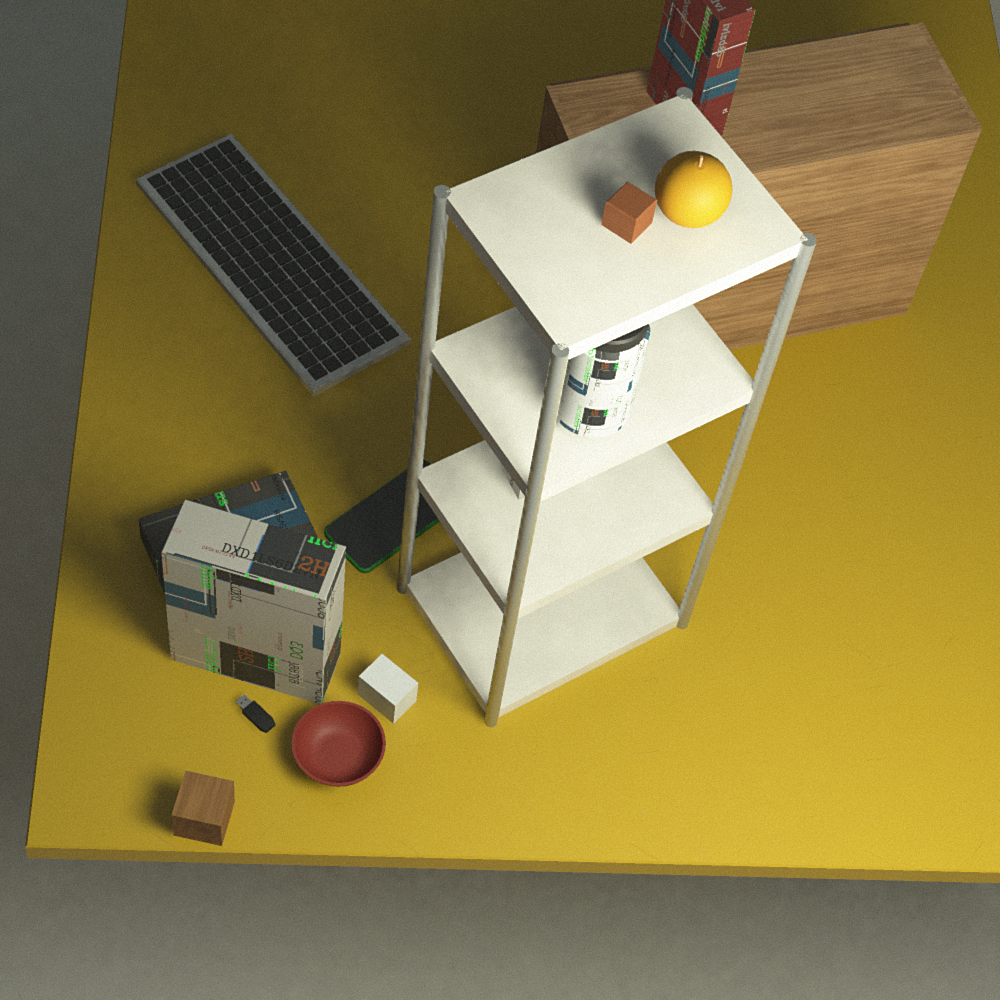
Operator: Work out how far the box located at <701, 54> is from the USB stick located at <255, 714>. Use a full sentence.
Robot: The actual distance between the box located at <701, 54> and the USB stick located at <255, 714> is close to 0.77 metres.
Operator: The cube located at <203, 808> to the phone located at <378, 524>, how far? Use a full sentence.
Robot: A string stretched from the cube located at <203, 808> to the phone located at <378, 524> would measure 0.38 metres.
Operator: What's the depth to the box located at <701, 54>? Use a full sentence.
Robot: In this image, the depth of the box located at <701, 54> is roughly 2.02 metres.
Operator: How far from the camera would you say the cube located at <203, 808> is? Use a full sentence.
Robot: The cube located at <203, 808> appears at a camera distance of 1.97 metres.
